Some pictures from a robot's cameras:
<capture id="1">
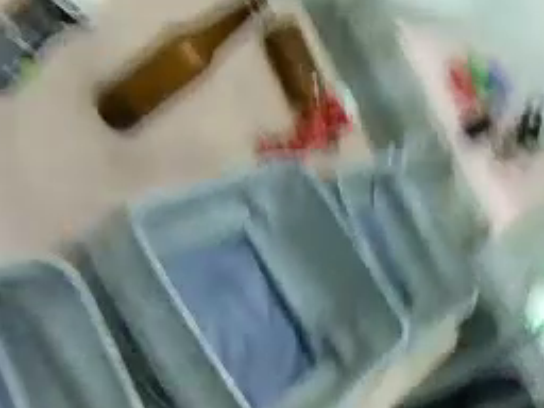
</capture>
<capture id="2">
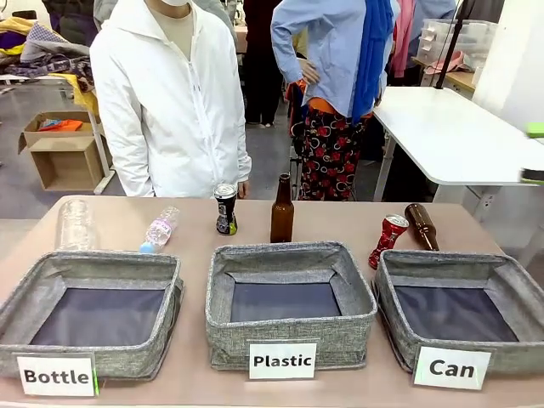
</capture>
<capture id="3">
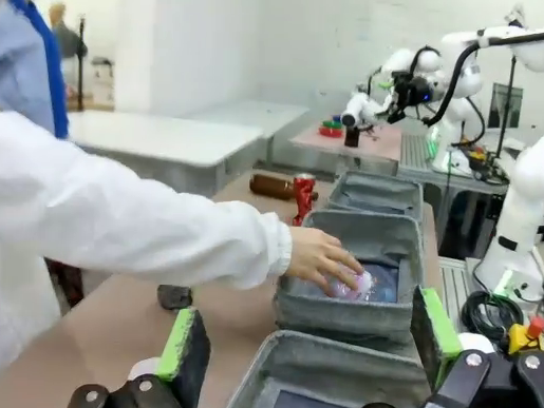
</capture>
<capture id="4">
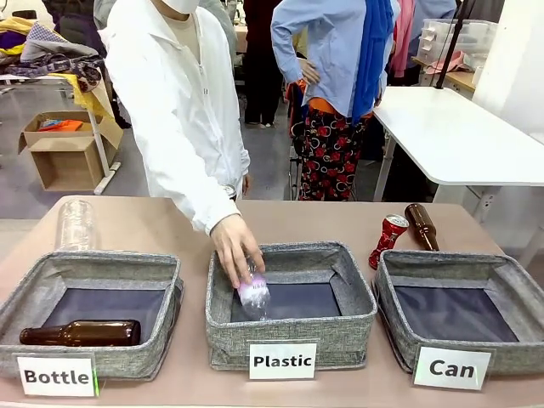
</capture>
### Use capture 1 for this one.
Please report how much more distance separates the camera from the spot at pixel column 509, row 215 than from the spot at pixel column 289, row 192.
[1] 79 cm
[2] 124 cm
2

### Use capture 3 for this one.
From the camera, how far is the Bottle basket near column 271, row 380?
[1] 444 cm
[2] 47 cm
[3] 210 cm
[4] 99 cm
2

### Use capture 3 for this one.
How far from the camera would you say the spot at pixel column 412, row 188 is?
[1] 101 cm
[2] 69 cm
1

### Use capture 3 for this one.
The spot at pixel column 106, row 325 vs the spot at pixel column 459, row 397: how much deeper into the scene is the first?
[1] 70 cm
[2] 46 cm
2

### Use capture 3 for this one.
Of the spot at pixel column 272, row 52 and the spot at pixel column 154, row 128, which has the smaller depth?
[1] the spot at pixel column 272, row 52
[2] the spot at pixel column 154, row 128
2

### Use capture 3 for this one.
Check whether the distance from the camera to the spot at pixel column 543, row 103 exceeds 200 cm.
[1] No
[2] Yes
2

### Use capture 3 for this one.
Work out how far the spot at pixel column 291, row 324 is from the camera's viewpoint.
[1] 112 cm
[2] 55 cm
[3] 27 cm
2

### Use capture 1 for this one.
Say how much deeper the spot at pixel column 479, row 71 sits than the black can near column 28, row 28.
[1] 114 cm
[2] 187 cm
2

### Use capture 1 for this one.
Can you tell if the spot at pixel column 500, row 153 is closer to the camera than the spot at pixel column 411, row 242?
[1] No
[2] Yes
1

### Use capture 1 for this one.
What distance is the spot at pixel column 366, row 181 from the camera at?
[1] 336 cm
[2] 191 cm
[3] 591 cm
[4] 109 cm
4

